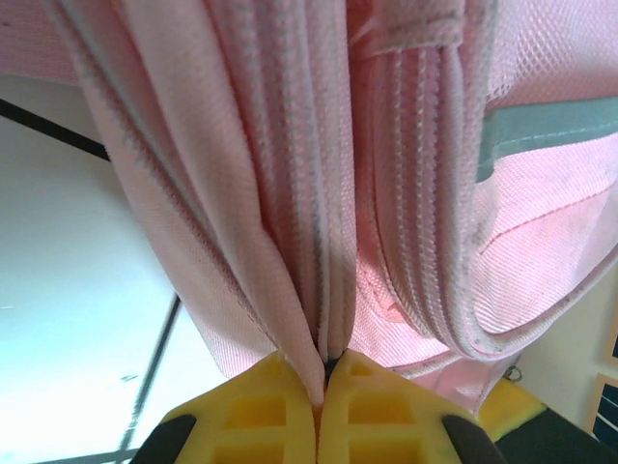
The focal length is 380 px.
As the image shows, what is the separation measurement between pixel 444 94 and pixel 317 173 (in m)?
0.03

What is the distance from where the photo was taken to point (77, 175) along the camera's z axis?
0.11 m

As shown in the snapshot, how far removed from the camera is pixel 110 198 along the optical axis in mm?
121

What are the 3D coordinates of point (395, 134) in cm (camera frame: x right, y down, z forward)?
(1.7, -2.0, 7.5)

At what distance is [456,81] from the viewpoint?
0.230 feet

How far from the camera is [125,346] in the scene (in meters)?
0.13

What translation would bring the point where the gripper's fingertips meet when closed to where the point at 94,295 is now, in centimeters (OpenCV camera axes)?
(-7.0, -1.4, 2.9)

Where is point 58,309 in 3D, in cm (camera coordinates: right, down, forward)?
(-7.6, 2.3, 11.6)

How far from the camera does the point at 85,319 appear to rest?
0.401ft

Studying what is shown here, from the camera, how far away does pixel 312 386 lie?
0.232 ft

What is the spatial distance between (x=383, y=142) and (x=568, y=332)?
2.273 feet

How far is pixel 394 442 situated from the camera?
2.29 inches

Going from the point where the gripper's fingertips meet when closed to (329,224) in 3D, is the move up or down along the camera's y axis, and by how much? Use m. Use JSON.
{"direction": "up", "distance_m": 0.036}

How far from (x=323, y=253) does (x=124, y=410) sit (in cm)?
11.2

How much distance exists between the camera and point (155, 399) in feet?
0.48

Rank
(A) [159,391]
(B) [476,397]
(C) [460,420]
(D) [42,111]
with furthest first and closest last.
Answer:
(B) [476,397] > (A) [159,391] > (D) [42,111] > (C) [460,420]

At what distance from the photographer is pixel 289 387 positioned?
0.07 metres

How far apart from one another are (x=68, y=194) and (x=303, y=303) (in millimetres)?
82

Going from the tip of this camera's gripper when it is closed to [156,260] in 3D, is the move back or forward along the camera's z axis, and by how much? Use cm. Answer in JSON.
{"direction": "forward", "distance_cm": 4.2}

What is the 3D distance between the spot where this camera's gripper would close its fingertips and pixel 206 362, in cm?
8.2

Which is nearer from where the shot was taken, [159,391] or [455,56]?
[455,56]

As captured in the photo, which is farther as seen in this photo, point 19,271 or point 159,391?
point 159,391

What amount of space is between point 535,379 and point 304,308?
69.2 cm

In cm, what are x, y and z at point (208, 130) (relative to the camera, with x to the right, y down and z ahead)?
(-1.7, -1.7, 6.4)

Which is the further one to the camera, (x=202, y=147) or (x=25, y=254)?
(x=25, y=254)

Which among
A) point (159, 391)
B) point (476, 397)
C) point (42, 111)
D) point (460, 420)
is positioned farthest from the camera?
point (476, 397)

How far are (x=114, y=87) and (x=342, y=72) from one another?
0.04m
